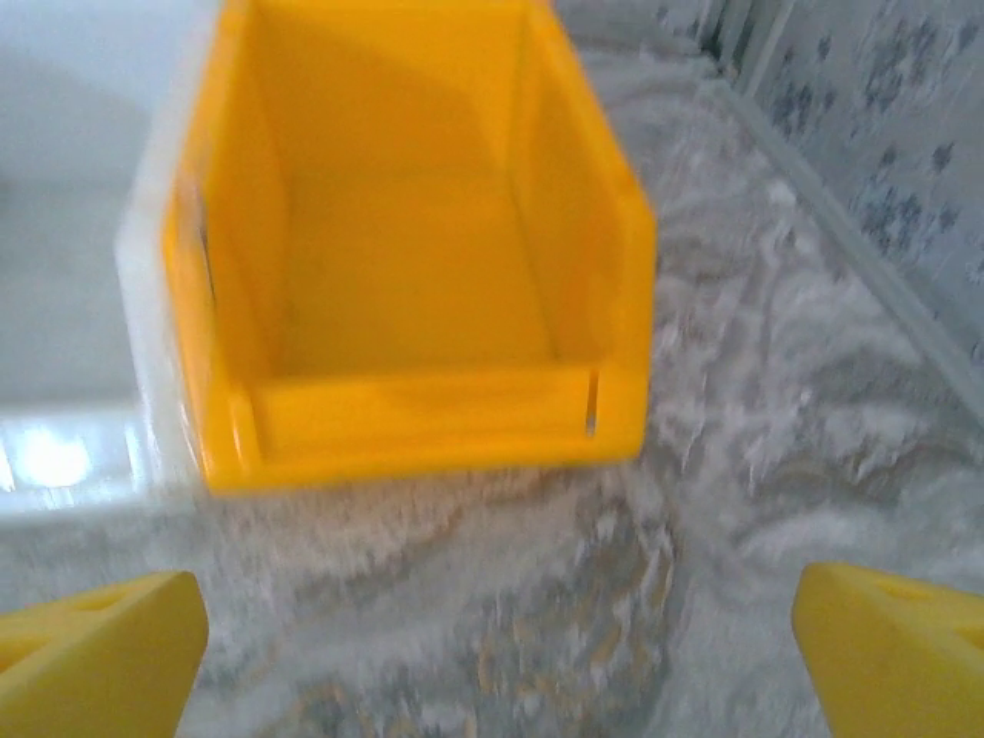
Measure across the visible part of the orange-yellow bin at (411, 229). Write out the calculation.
Actual size ≈ 12.1 cm
Edge pixels: (165, 251), (651, 212)
Size in pixels = √((651 - 165)² + (251 - 212)²) = 488 px
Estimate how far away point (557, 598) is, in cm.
17.4
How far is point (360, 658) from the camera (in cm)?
16.1
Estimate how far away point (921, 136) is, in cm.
31.7
